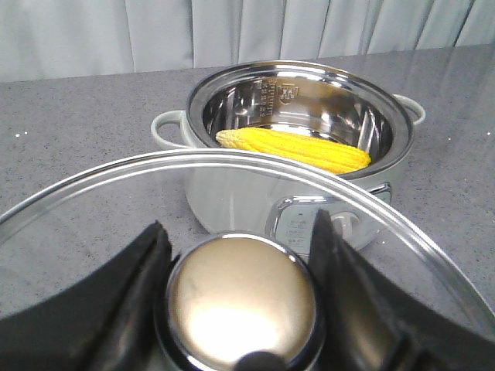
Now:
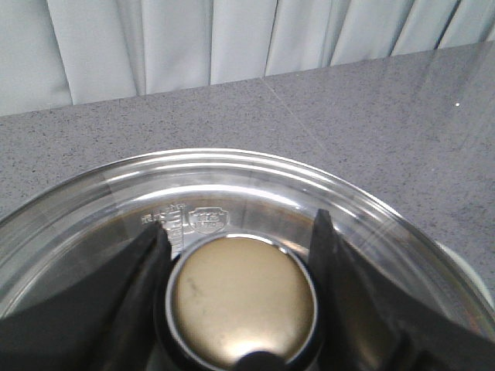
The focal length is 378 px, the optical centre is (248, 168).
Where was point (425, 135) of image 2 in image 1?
[433, 94]
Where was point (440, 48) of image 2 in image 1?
[457, 46]
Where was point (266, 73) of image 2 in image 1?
[319, 56]
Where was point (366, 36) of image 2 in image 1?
[394, 32]
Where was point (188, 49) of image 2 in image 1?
[267, 36]
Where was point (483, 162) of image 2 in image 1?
[473, 109]
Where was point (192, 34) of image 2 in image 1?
[270, 25]
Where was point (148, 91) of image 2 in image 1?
[239, 63]
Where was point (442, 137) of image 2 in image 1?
[446, 95]
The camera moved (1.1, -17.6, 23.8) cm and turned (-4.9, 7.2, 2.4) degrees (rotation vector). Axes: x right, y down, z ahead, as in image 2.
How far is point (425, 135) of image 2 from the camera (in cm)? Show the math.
Match in image 1: (433, 94)
Lens distortion: small
Corrected for the turn = (433, 94) rotated by (4.9, -7.2, -2.4) degrees = (377, 58)
Shift in y = 58 - 135 = -77 px
Pixels from centre = 58 - 168 = -110 px
Depth = (focal length * move down - pixels from centre * move ahead) / shift = (378 * (-17.6) - (-110) * 23.8) / (-77) = (-6652.8 - (-2618)) / (-77) = -4034.8 / (-77) = 52.4 cm
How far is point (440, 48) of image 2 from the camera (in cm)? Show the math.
Match in image 1: (457, 46)
Lens distortion: small
Corrected for the turn = (457, 46) rotated by (4.9, -7.2, -2.4) degrees = (398, 10)
Shift in x = 398 - 440 = -42 px
Pixels from centre = 398 - 248 = 150 px
Depth = (focal length * move right - pixels from centre * move ahead) / shift = (378 * 1.1 - 150 * 23.8) / (-42) = (415.8 - 3570) / (-42) = -3154.2 / (-42) = 75.1 cm
